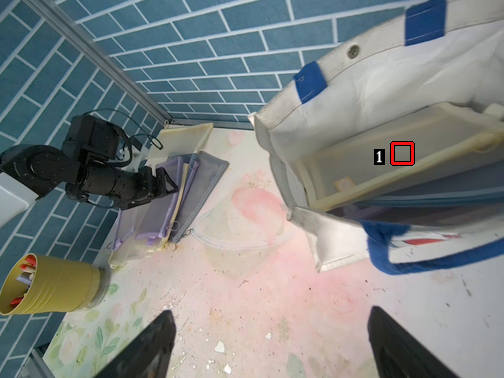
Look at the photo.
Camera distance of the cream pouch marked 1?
27.7 cm.
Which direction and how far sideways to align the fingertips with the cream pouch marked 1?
17.7 cm to the right.
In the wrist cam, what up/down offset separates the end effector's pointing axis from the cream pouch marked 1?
0.9 cm up.
